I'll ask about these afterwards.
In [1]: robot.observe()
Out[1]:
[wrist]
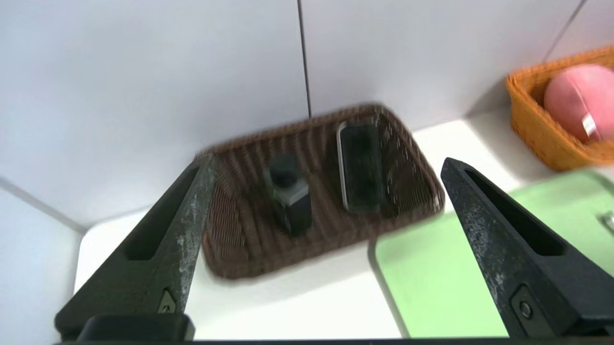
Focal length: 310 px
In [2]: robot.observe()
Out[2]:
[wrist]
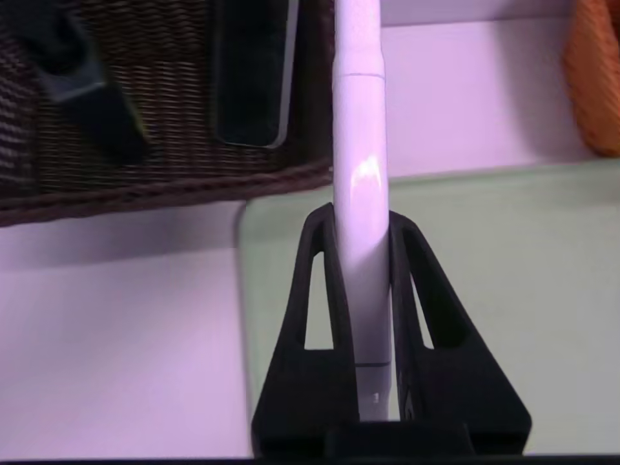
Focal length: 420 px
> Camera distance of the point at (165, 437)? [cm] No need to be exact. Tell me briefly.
Depth: 32 cm.
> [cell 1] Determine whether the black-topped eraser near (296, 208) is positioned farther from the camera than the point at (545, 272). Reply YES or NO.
YES
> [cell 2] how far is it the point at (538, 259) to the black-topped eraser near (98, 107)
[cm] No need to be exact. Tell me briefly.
roughly 37 cm
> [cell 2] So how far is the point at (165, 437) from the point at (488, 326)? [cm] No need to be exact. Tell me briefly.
About 27 cm.
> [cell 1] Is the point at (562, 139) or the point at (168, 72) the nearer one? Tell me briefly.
The point at (168, 72) is closest.
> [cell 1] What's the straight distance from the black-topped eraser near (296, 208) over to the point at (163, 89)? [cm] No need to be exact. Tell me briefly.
Looks like 21 cm.
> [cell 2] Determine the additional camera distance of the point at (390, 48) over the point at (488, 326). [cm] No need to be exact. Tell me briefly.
Estimated 7 cm.
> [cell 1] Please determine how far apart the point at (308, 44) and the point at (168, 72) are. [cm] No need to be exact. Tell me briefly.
They're about 16 cm apart.
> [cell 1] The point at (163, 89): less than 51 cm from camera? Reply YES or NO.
YES
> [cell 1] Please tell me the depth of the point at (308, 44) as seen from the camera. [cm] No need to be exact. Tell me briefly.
37 cm, roughly.
